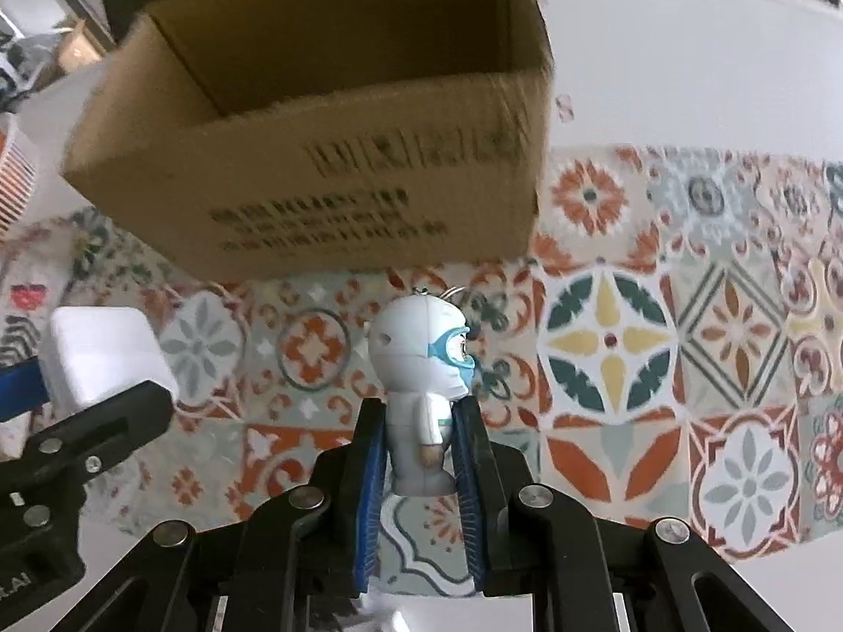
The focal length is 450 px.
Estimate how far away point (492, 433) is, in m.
0.25
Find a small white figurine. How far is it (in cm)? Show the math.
Location: (416, 339)
Edges: (411, 295), (446, 494)
Size in pixels = √((446 − 411)² + (494 − 295)²) = 202 px
Actual size ≈ 5.0 cm
Depth = focal length × actual size / size in pixels = 450 × 5.0 / 202 = 11.1 cm
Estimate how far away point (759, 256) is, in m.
0.25
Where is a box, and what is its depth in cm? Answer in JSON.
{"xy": [347, 104], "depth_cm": 14.4}
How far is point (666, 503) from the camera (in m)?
0.21
